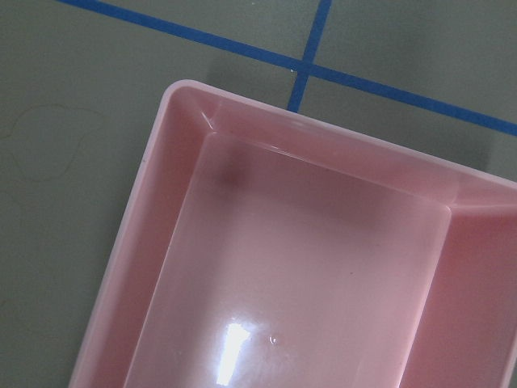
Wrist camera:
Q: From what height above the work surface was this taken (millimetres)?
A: The camera is at 322 mm.
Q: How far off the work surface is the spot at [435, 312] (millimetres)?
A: Its height is 17 mm.
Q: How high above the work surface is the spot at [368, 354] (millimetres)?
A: It's 0 mm up.
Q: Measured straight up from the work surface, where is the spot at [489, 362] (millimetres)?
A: Its height is 87 mm.
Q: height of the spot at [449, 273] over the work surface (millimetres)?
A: It's 20 mm up.
